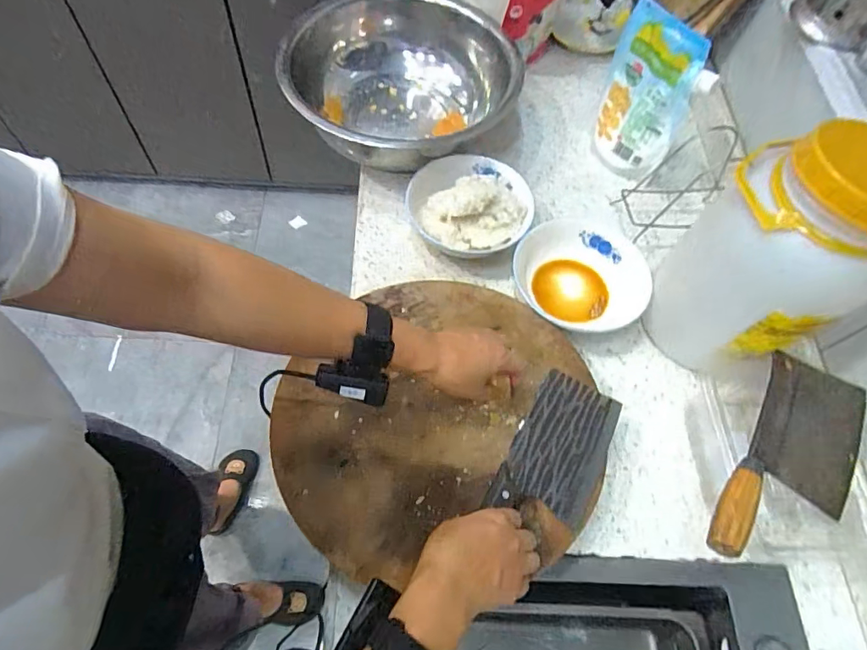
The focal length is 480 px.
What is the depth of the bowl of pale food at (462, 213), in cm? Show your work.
Edges: (405, 205), (534, 205)
Physical size ≈ 18.6 cm
Size in pixels = 534 − 405 = 129 px
Depth = focal length × physical size ÷ size in pixels = 480 × 18.6 ÷ 129 = 69.2 cm
